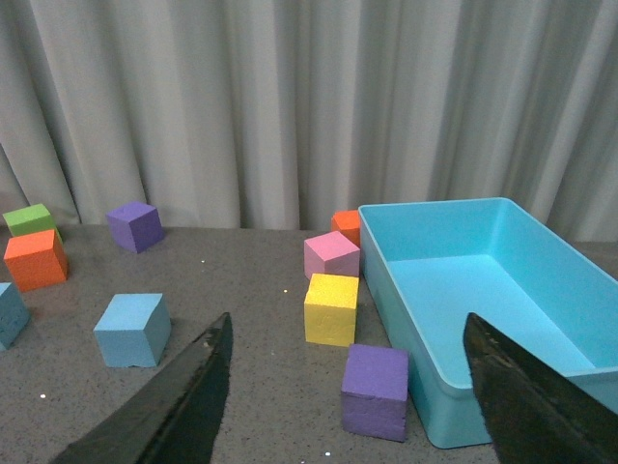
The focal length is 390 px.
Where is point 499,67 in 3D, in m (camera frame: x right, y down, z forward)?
(0.298, -0.266, 0.599)

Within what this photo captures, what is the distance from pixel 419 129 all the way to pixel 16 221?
2.230ft

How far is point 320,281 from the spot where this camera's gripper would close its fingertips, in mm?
369

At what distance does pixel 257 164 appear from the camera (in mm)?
676

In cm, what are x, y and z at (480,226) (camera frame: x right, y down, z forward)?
(27.2, -1.6, 61.0)

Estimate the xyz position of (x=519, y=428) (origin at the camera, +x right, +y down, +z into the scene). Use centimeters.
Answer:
(4.3, 3.9, 7.7)

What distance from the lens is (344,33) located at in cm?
56.6

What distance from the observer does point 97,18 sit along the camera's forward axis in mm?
551

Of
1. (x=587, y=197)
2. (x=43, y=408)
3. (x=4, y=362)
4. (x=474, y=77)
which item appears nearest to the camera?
(x=43, y=408)

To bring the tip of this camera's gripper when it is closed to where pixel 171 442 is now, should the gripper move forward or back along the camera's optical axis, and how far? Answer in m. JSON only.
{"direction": "back", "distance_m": 0.036}

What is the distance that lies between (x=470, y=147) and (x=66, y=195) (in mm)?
746

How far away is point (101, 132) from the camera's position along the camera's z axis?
62.5 centimetres

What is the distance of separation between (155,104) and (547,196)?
691 mm

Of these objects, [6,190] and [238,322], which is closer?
[238,322]

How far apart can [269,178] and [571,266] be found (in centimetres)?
46.4

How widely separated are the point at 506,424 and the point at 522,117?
653mm

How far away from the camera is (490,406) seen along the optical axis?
8.7 centimetres

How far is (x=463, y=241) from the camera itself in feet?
2.033

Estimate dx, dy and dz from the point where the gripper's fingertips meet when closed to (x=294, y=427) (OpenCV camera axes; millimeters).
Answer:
(-23, 164, 273)

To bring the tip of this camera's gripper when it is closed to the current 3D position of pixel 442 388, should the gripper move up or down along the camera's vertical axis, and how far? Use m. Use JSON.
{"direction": "down", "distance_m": 0.098}

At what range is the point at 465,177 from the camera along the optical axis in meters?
0.710

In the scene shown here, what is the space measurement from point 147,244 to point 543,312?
2.026 feet

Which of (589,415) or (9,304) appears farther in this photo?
(9,304)

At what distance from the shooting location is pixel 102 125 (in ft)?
2.027

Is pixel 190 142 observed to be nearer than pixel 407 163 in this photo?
Yes

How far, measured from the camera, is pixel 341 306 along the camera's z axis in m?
0.429

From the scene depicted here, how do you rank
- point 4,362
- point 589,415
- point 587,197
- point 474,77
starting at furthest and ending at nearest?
point 587,197 → point 474,77 → point 4,362 → point 589,415
